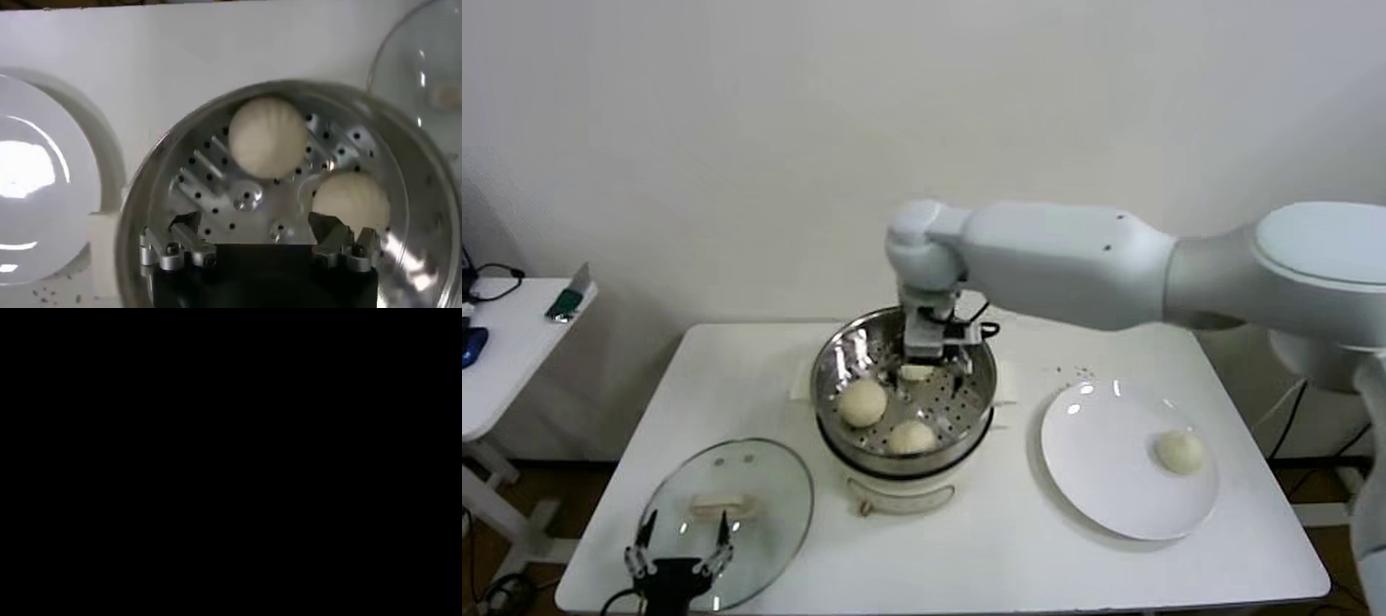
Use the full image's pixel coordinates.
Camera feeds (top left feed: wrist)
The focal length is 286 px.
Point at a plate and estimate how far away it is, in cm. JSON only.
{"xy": [15, 175], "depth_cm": 43.1}
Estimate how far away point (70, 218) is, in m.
0.437
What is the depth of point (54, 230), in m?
0.442
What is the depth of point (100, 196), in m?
0.417
